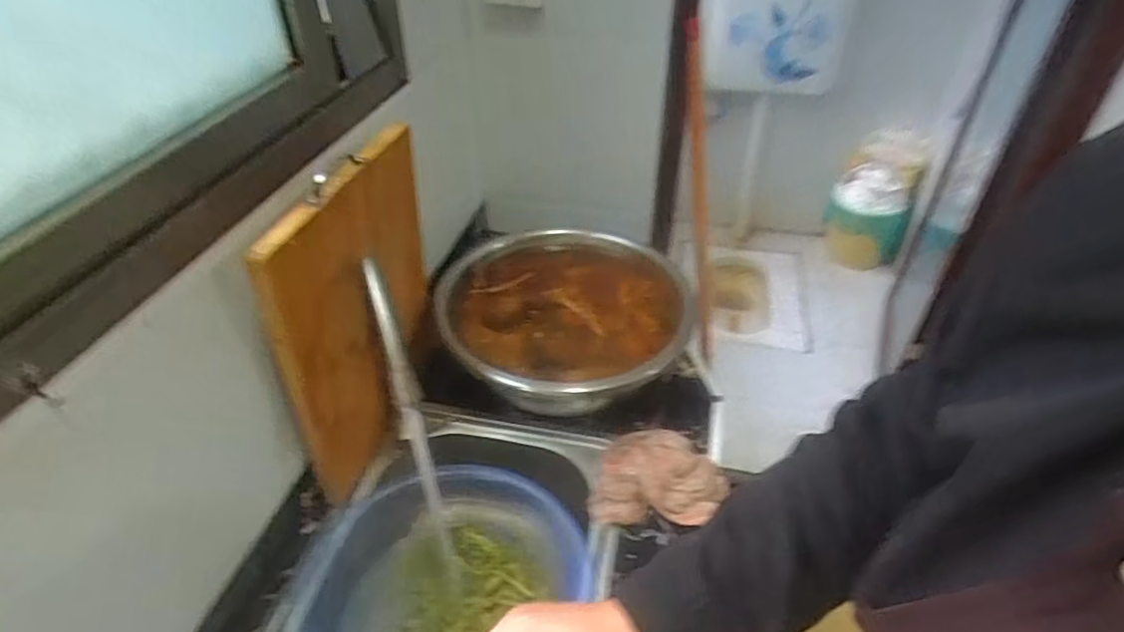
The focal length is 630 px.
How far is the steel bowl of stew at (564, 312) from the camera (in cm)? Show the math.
Edge pixels: (433, 315), (696, 315)
True size ≈ 39.5 cm
Size in the image = 696 − 433 = 263 px
Depth = focal length × true size ÷ size in the image = 630 × 39.5 ÷ 263 = 94.6 cm
